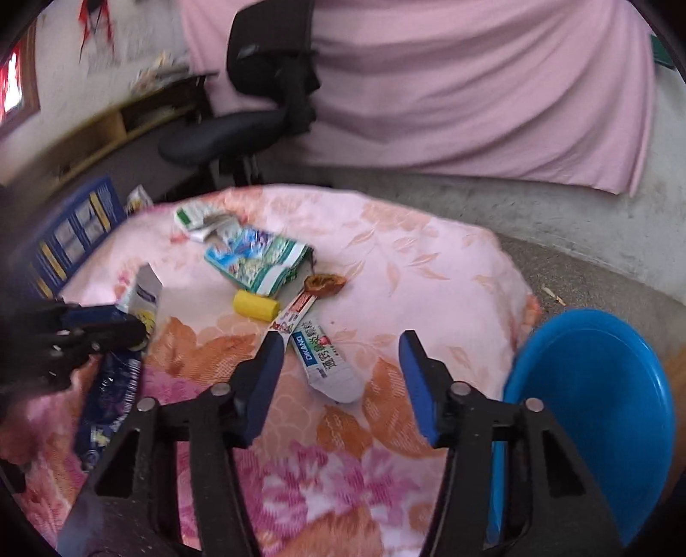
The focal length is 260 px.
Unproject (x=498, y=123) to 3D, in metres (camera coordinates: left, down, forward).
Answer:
(-0.505, -0.469, 0.616)

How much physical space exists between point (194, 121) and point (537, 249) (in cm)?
157.4

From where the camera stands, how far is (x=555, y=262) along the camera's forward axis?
811 millimetres

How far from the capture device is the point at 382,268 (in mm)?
192

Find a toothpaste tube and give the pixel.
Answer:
(328, 359)

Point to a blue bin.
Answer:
[600, 411]

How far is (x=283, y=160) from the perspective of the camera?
1025 millimetres

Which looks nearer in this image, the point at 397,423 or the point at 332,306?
the point at 397,423

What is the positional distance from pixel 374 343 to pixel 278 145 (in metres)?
1.039

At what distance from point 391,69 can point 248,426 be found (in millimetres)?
935

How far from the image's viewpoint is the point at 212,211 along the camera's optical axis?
25.8 cm

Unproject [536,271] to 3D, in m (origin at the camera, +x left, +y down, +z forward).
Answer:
(-0.749, -0.005, 0.792)

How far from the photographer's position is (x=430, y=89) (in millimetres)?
652

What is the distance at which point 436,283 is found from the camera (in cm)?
17.4

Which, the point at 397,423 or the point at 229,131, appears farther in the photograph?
the point at 229,131

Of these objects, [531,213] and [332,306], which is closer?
[332,306]

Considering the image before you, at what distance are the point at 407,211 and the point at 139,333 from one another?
24.6 cm

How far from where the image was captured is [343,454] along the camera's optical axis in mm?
93

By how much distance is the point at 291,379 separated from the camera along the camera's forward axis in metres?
0.126
